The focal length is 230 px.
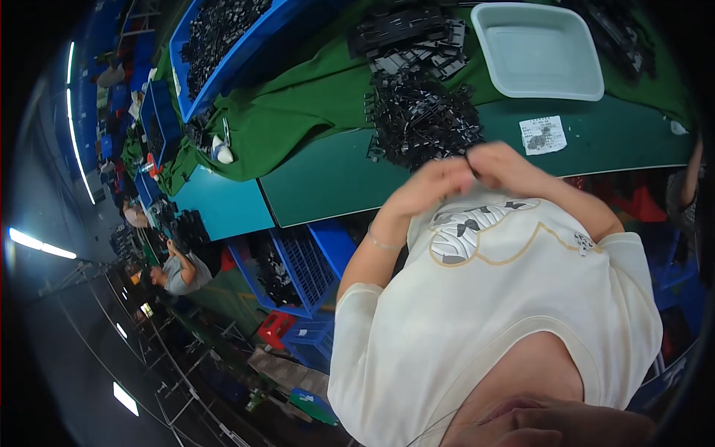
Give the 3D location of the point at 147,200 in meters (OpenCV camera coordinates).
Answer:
(-1.722, -0.248, 1.219)

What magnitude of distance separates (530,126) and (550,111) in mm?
61

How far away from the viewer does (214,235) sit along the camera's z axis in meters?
1.05

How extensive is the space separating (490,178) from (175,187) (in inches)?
59.15

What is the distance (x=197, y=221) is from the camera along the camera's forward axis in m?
1.00

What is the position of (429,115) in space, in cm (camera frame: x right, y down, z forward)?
(11.5, -19.7, 34.2)

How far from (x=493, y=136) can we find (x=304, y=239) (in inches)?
54.85

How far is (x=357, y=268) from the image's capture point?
1.147 ft

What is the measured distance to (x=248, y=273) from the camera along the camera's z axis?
5.833ft

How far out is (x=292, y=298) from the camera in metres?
1.69

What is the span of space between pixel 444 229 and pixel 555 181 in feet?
0.52

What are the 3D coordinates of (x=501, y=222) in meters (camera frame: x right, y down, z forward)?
(0.131, -0.008, 0.186)

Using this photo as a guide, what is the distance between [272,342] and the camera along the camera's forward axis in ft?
7.54

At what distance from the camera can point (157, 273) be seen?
49.40 inches

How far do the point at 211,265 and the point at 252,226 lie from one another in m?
1.08

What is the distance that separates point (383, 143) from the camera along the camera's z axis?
454 mm

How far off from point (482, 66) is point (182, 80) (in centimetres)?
76.0

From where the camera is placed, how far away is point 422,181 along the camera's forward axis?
258 mm
